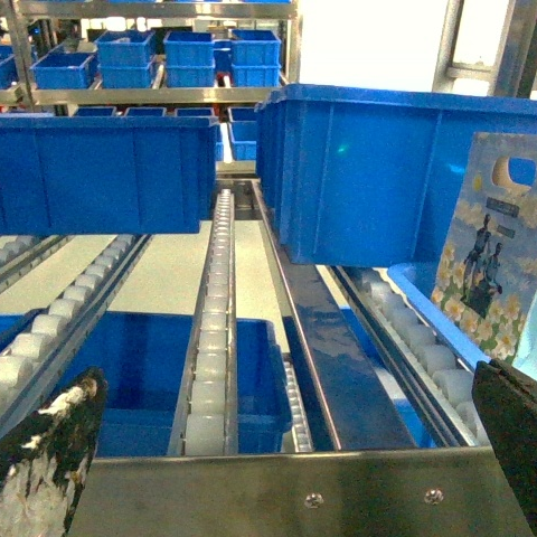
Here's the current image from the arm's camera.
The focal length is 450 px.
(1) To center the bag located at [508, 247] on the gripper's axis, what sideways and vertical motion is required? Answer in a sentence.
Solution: To line the gripper up with the bag located at [508, 247] in its own frame, it should move 15.5 centimetres to the right and 6.0 centimetres down.
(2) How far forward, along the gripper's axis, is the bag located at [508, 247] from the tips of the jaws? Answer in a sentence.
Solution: In the pointing direction, the distance still to close between the jaws and the bag located at [508, 247] is 18.4 centimetres.
